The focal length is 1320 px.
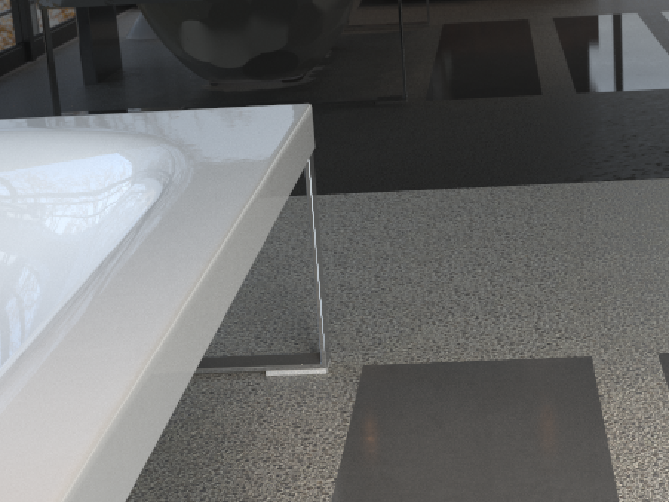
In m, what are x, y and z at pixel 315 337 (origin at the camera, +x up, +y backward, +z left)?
(-0.17, -2.68, 0.04)

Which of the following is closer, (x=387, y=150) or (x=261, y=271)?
(x=261, y=271)

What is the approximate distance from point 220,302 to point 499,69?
2081mm

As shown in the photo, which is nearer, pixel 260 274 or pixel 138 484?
pixel 138 484

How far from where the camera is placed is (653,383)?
7.65ft

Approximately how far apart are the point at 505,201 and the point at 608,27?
1.79ft

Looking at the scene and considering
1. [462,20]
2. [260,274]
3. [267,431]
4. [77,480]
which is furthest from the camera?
[462,20]

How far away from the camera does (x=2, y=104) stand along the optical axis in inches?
147

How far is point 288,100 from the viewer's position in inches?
143

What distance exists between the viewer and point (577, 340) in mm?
2549

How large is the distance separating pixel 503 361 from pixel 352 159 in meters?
1.29

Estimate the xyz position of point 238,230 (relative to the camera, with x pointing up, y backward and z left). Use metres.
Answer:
(0.03, -1.73, 0.12)

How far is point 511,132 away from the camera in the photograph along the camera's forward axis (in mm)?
3584

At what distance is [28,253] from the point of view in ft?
7.58

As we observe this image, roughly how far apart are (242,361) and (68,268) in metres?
0.44

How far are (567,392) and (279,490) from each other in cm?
56

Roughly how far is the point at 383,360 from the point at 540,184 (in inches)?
48.7

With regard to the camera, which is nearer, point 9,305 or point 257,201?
point 257,201

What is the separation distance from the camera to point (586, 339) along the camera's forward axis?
8.37ft

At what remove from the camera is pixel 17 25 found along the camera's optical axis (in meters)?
3.65

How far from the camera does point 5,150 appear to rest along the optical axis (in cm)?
235

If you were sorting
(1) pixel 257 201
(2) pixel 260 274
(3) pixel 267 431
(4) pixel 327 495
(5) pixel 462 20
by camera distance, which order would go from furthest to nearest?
(5) pixel 462 20
(2) pixel 260 274
(3) pixel 267 431
(4) pixel 327 495
(1) pixel 257 201

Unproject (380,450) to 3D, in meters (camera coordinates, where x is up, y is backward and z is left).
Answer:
(-0.33, -2.19, -0.08)
